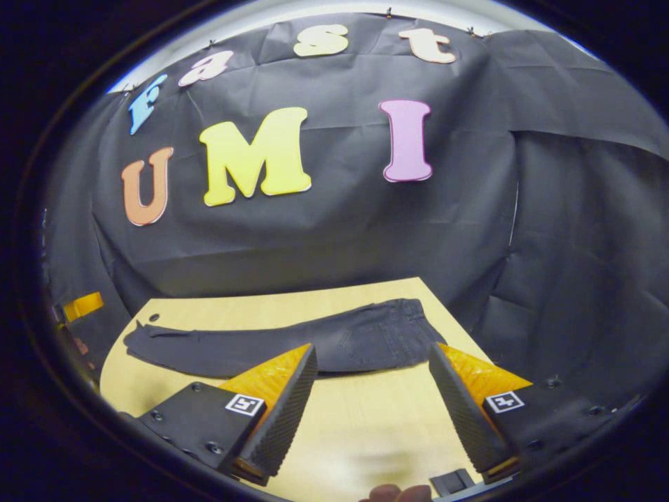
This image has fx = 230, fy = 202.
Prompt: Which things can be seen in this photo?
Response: Gripper jaws, dark trousers, table, black backdrop, colorful letters

Prompt: Need the closer of the wooden table at (356, 418) and the surface at (413, 127) to the camera. Answer in JSON.
Response: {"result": "wooden table at (356, 418)"}

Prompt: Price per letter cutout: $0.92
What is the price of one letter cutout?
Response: $0.92

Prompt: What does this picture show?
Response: A fisheye view from a gripper shows dark trousers laid on a light wooden table, in front of a black backdrop with colorful letters.

Prompt: Give the depth of the surface at (491, 267) relative to the camera. Measure in centimeters. No need to be exact. Answer in JSON.
Response: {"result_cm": 72}

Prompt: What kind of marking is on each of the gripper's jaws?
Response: Each has a small square black-and-white marker.

